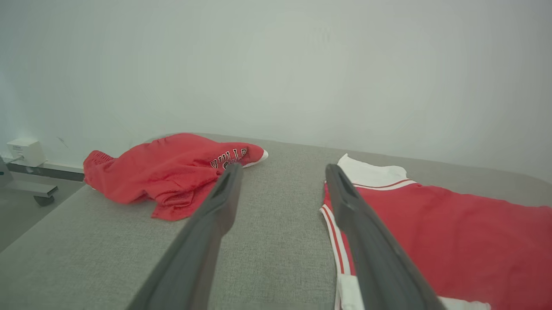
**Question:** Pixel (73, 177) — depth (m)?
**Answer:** 0.766 m

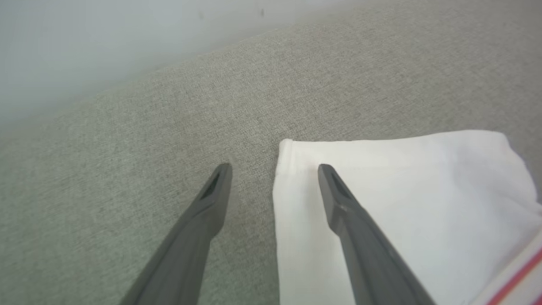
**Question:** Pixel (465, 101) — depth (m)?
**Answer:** 0.168 m

